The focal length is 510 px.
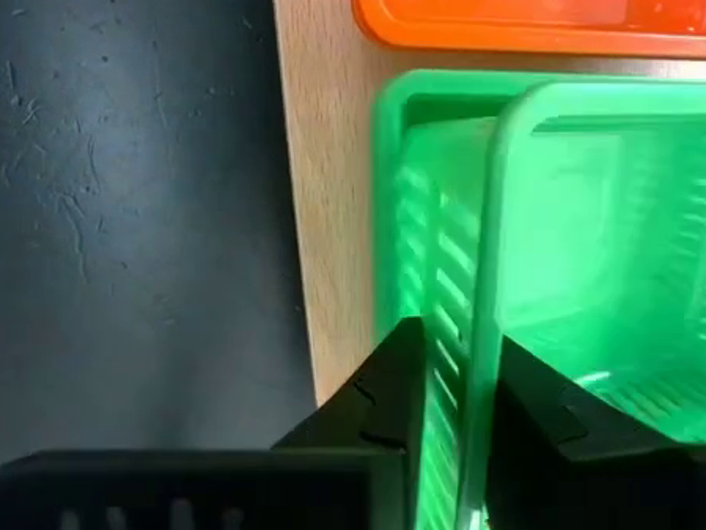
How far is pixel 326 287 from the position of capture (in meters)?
0.18

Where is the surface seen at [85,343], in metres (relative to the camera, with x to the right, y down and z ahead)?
(-0.153, 0.045, 0.311)

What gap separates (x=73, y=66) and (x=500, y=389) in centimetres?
28.4

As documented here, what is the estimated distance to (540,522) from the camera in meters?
0.06

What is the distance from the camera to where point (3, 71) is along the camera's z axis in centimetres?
26.9

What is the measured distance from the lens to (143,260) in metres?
0.30

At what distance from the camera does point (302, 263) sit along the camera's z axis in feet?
0.57

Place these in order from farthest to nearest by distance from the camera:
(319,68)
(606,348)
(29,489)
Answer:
1. (606,348)
2. (319,68)
3. (29,489)

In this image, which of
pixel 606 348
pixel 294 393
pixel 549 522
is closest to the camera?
pixel 549 522

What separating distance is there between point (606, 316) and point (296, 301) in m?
0.19

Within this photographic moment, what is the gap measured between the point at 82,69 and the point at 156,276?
0.376 feet

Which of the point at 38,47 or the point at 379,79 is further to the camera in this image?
the point at 38,47

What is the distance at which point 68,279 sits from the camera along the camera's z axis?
0.984ft

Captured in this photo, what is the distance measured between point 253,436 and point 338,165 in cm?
24.0

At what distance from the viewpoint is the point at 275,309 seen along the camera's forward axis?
1.075ft

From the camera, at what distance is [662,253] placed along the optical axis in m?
0.19

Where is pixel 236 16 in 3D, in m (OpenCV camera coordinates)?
(-0.062, -0.134, 0.281)

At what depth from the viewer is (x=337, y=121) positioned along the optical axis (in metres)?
0.16

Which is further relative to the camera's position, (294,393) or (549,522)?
(294,393)

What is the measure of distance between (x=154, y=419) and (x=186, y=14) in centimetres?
23.6

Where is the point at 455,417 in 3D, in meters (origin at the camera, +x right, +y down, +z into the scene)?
(0.018, 0.027, 0.089)

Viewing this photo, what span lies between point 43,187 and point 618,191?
28.1 cm

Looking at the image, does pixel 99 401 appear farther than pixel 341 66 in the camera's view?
Yes
